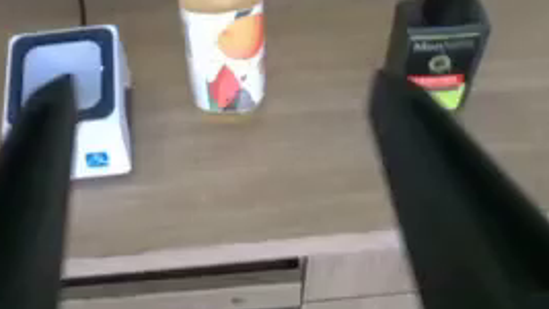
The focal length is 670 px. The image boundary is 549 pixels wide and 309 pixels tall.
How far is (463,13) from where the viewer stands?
50.4 centimetres

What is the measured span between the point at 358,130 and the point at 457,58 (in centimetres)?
9.9

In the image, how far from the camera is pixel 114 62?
1.757 feet

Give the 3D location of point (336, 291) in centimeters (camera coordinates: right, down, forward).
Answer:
(5.9, 13.3, 67.3)

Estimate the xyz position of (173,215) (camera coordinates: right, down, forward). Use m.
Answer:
(-0.079, 0.048, 0.527)

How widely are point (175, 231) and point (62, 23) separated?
0.877 ft

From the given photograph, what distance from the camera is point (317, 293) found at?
67.0 centimetres

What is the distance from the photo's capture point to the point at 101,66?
0.53 meters

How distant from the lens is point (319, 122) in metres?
0.58

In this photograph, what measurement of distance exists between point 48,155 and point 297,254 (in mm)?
426

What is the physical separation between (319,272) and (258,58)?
21.6 centimetres

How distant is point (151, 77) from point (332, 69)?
0.17 meters

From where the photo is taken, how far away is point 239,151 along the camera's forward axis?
0.56m

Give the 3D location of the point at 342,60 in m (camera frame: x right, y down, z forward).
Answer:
(0.061, -0.086, 0.626)

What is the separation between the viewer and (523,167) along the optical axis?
1.849 ft

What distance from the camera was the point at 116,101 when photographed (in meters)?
0.52

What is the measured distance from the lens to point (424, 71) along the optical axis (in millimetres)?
536

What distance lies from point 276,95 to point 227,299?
0.20 m
